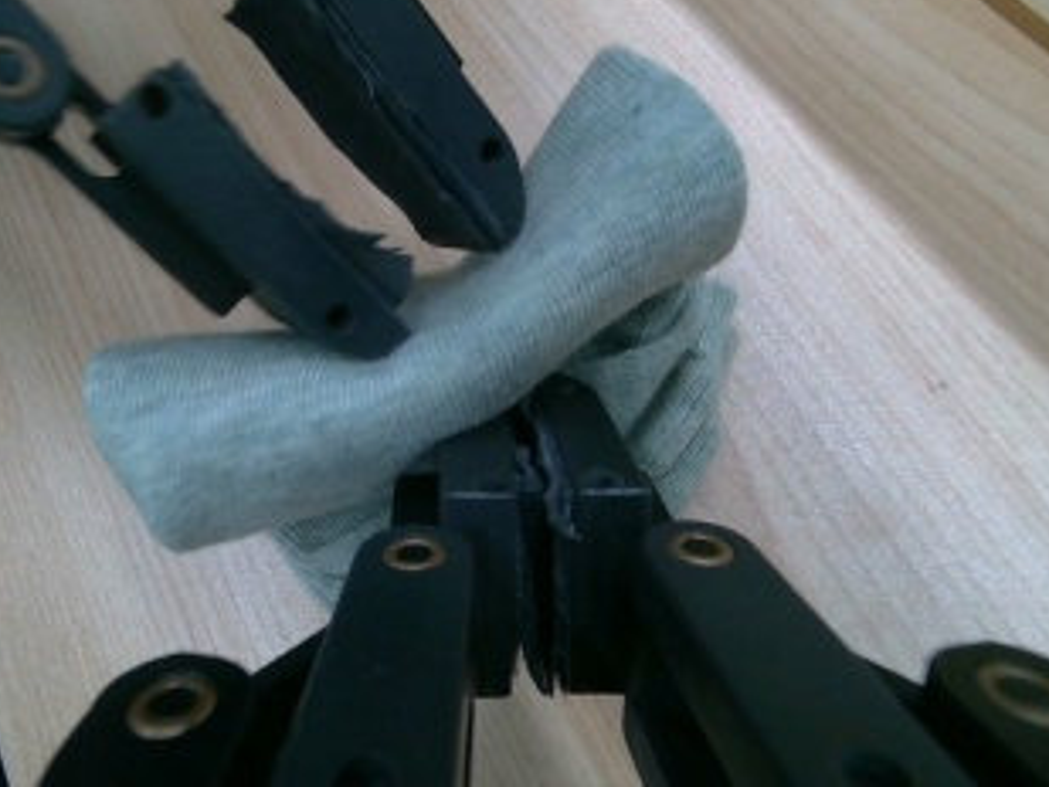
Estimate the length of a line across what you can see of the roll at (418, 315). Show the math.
Physical span ≈ 6.9 cm
Edge pixels: (126, 491), (726, 132)
Span in pixels = √((726 − 126)² + (491 − 132)²) = 699 px
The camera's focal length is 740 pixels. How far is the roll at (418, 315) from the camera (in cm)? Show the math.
Depth = focal length × physical span / span in pixels = 740 × 6.9 / 699 = 7.3 cm
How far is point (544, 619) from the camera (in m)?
0.068
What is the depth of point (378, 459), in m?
0.073
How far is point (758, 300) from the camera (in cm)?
12.5
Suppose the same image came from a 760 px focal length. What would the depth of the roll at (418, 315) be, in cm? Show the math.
Depth = focal length × physical span / span in pixels = 760 × 6.9 / 699 = 7.5 cm
